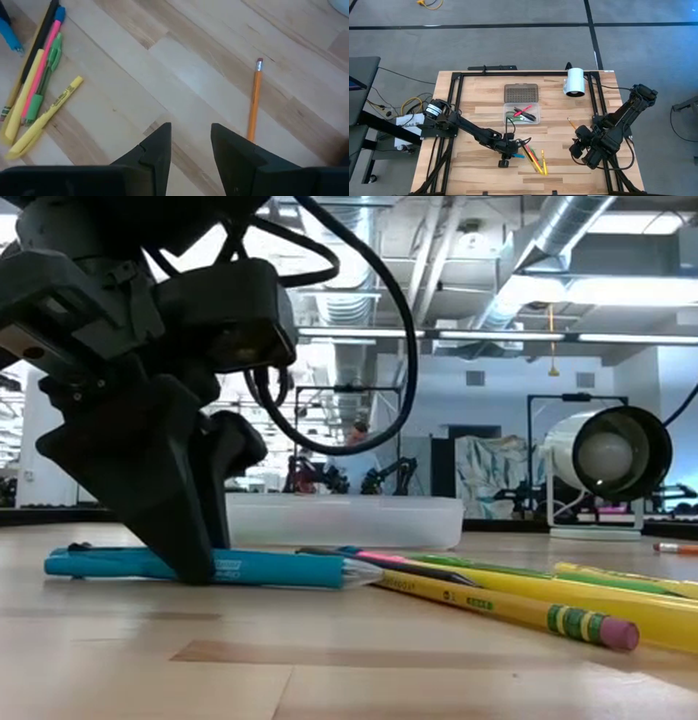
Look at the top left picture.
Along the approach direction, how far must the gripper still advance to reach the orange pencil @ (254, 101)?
5.0 inches

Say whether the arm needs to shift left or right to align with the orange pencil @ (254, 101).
Right

